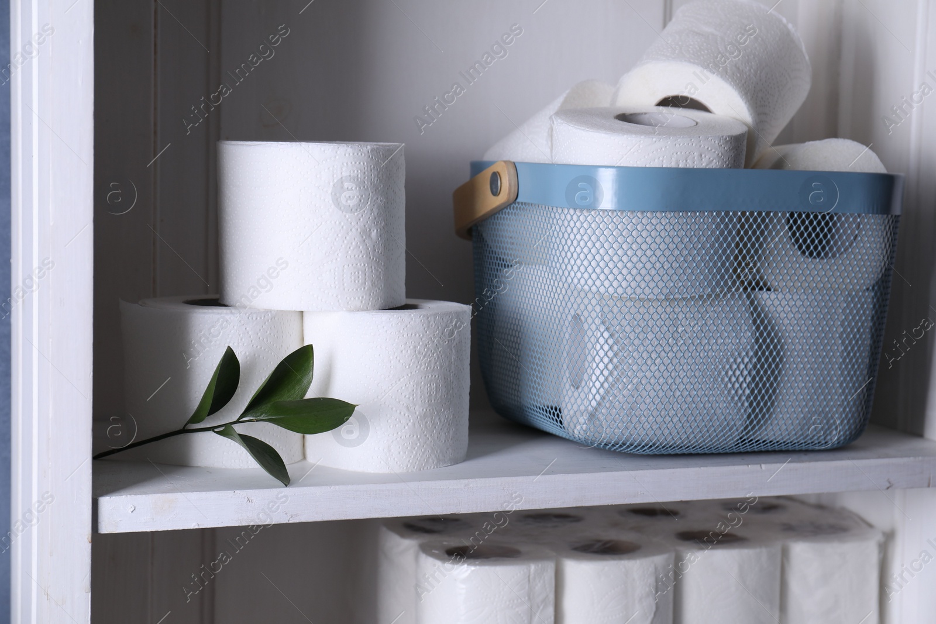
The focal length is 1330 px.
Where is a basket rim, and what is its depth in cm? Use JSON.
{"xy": [706, 190], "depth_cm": 75.0}
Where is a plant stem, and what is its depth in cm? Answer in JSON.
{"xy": [157, 438], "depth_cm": 73.7}
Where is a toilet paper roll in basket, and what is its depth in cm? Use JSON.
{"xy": [648, 137], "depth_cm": 75.5}
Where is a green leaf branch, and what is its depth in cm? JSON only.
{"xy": [263, 408], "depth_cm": 72.5}
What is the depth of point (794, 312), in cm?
77.9
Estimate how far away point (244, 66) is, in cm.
91.0
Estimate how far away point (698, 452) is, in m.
0.795
